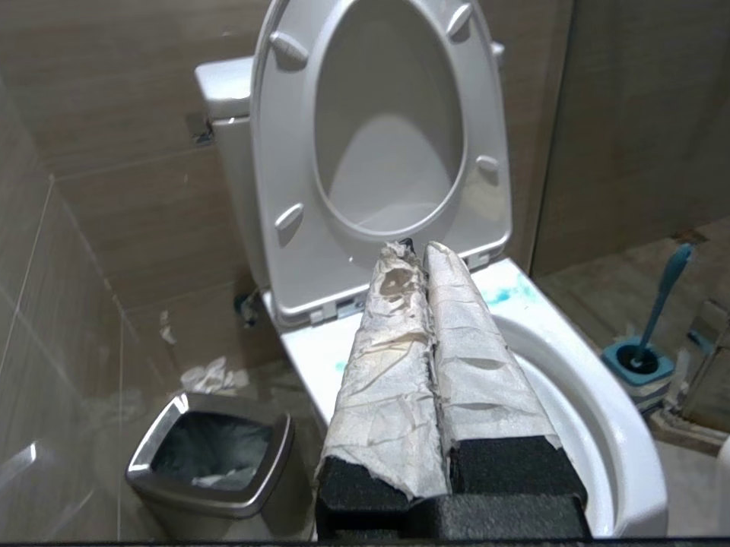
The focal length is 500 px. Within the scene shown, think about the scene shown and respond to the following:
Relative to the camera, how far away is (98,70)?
2.530 feet

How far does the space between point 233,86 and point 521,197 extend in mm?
787

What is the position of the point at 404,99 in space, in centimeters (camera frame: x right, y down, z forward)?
(5.4, -23.5, 66.9)

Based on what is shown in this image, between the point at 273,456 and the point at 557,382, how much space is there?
0.427m

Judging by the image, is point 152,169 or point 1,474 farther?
point 152,169

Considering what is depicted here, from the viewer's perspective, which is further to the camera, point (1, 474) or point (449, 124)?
point (449, 124)

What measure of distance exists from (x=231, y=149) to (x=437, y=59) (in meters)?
0.294

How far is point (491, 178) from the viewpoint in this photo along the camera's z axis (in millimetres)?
749

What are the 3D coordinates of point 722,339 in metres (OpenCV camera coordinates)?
(0.606, 0.112, 0.820)

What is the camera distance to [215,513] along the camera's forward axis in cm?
67.4

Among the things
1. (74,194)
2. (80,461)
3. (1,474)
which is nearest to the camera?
(1,474)

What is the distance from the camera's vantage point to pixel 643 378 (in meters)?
0.925

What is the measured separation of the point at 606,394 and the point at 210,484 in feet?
2.064

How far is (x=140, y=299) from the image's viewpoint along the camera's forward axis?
102.8 centimetres

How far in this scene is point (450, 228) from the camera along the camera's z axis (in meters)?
0.762

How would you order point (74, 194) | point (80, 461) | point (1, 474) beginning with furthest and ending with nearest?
point (74, 194) > point (80, 461) > point (1, 474)

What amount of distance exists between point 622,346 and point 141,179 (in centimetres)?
97.1

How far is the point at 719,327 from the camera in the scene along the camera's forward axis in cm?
81.1

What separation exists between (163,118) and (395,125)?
42.2 centimetres

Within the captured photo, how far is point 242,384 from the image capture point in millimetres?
1213

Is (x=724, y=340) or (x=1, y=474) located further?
(x=724, y=340)

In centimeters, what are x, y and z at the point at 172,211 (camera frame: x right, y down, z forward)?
(-36.8, -11.7, 94.6)

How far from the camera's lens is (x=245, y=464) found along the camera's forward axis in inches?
33.60
